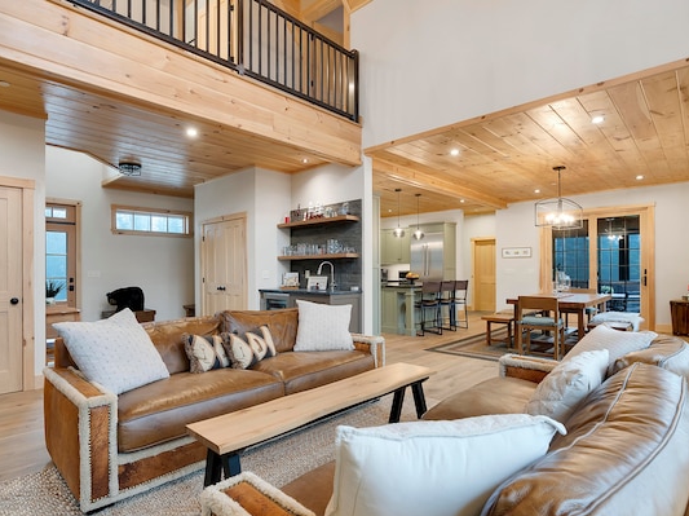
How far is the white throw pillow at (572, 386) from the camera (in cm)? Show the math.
Opposite edges: (604, 349), (541, 414)
Physical span ≈ 31.8 cm
Span in pixels = √((604 - 541)² + (414 - 349)²) = 91 px
Focal length ≈ 400 px
Distance = focal length · physical span / span in pixels = 400 · 31.8 / 91 = 139.8 cm
